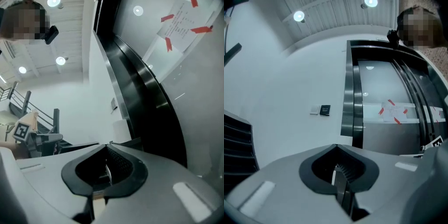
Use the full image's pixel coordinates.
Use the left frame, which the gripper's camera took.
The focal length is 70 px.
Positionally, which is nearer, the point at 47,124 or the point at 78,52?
the point at 47,124

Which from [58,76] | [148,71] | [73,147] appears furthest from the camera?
[58,76]

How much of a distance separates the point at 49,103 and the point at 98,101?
3.606 metres

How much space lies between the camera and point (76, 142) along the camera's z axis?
294.3cm

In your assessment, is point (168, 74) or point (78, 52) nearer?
point (168, 74)

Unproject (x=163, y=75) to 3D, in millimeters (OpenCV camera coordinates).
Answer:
(299, -209, 339)

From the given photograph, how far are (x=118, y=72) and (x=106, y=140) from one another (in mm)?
970

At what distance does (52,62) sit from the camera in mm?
3146

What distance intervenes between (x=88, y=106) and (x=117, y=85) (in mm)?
3480

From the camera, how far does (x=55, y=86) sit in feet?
11.574

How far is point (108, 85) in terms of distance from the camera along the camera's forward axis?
742 millimetres

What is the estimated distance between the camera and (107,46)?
59.8 centimetres

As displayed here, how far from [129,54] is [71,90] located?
4.189 metres

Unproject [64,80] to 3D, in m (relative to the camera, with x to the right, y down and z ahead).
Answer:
(-3.154, -2.100, 3.828)

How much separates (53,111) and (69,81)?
2878 mm

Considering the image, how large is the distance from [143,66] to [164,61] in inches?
6.55

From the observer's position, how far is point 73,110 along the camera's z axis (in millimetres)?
3379

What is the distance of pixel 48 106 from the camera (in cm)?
304.6

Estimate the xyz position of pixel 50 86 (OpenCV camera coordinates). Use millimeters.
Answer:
(-3889, -1630, 3432)

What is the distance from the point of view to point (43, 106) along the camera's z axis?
9.577 ft

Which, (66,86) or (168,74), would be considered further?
(66,86)

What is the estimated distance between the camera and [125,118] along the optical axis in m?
0.375

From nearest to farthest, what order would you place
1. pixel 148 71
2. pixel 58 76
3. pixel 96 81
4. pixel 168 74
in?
pixel 168 74, pixel 148 71, pixel 96 81, pixel 58 76
